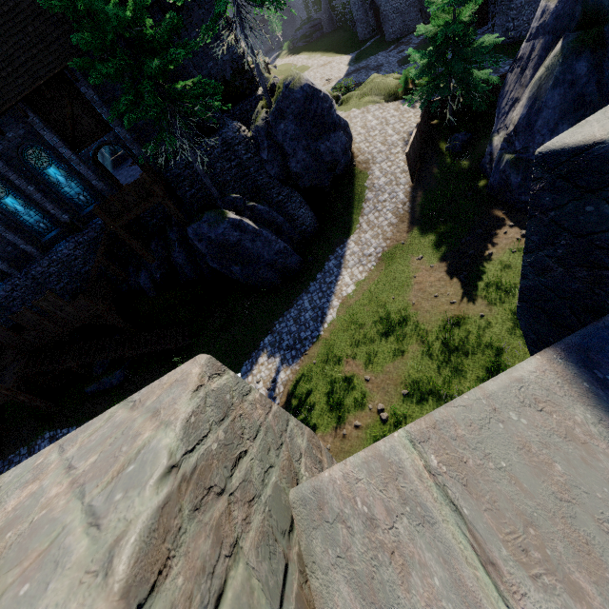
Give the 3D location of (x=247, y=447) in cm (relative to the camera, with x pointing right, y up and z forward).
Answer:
(-23, -58, 124)

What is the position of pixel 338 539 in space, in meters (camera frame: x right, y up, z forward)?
(0.13, -0.88, 1.15)

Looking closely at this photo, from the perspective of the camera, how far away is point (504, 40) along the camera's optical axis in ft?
85.7

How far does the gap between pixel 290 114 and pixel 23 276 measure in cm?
1916

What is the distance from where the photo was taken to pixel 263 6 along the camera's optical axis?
13734 mm

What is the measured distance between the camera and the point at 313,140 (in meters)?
17.9

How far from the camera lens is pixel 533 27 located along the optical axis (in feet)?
47.2

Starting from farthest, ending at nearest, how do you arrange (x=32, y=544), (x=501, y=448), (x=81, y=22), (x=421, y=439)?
(x=81, y=22) → (x=421, y=439) → (x=501, y=448) → (x=32, y=544)

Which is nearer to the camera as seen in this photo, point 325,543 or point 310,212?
point 325,543

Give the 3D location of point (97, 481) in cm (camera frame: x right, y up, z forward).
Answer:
(-61, -52, 89)

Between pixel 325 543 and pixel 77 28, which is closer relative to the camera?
pixel 325 543

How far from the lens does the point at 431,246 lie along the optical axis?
16.5 metres

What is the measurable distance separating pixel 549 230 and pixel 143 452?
6.08ft

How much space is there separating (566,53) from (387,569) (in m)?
18.4

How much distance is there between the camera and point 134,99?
12664 mm

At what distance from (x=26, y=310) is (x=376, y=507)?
22029mm

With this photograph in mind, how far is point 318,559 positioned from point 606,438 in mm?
1082

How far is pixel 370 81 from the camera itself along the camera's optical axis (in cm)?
2672

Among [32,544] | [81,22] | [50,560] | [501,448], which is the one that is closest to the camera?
[50,560]

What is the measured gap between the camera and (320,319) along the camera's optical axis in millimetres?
16812

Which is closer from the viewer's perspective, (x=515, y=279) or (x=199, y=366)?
(x=199, y=366)

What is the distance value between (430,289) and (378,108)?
1702cm

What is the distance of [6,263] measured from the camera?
60.7 ft
